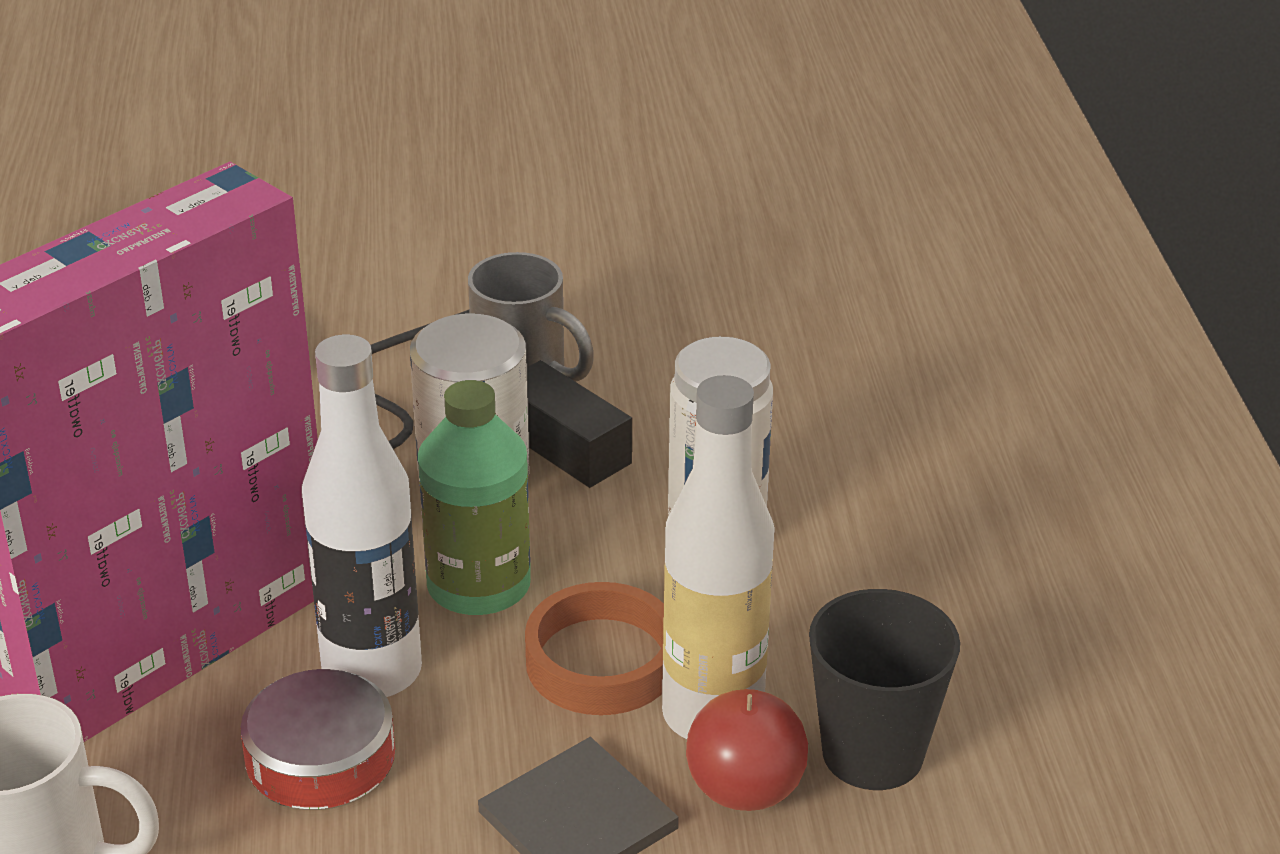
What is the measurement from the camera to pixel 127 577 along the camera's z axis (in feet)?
4.019

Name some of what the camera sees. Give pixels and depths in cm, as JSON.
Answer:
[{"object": "can", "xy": [318, 739], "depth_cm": 121.2}, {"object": "bottle", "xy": [717, 562], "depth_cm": 117.7}]

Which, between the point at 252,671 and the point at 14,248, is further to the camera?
the point at 14,248

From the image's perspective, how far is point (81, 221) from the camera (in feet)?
5.613

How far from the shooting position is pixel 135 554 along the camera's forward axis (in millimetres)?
1222

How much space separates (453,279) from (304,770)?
54.5 centimetres

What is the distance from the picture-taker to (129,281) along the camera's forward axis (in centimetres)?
113.2

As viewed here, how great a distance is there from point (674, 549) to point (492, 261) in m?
0.401

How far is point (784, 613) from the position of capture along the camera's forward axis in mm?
1351

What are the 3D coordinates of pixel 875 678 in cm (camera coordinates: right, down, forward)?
(13.6, 14.6, 126.1)

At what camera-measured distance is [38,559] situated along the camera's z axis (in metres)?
1.169

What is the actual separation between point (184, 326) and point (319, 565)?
6.28 inches

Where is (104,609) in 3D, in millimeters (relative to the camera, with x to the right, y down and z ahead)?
(-300, 102, 1222)

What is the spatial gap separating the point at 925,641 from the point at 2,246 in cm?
83.4

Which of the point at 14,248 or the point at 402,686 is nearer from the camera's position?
the point at 402,686

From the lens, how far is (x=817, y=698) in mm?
1219

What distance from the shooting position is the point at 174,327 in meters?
1.169

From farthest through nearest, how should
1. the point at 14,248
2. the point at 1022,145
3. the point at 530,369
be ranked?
the point at 1022,145 → the point at 14,248 → the point at 530,369
